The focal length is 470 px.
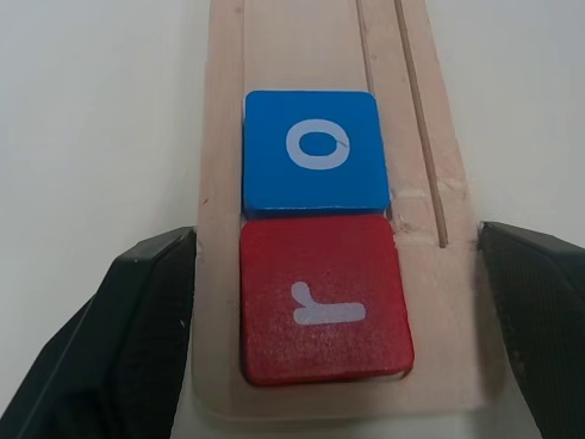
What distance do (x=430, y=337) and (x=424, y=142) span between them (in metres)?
0.047

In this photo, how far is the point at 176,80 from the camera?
0.144 meters

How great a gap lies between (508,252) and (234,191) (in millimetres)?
58

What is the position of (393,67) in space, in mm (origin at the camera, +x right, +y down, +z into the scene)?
(27, -41, 125)

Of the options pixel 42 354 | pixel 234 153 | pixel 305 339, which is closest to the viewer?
pixel 42 354

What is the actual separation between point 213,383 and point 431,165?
6.8cm

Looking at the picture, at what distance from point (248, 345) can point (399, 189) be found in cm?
5.0

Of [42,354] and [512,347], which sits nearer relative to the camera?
[42,354]

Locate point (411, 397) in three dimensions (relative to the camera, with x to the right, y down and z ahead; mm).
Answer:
(22, 33, 89)

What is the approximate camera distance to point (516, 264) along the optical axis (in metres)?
0.086

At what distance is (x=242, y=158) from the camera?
112mm

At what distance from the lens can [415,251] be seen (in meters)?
0.101

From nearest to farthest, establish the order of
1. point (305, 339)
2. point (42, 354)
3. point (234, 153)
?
point (42, 354), point (305, 339), point (234, 153)

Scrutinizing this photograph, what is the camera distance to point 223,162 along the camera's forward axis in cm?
11.1

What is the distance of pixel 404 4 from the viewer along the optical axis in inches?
5.37

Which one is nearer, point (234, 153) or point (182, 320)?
point (182, 320)

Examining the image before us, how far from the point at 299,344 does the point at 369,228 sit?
27 mm

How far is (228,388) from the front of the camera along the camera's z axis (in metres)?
0.088

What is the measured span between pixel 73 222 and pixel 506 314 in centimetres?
10.4

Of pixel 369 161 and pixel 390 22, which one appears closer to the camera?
pixel 369 161

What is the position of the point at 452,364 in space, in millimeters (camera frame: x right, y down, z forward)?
(31, 28, 91)

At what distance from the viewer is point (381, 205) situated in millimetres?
96

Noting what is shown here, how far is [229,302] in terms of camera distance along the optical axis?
0.095 metres
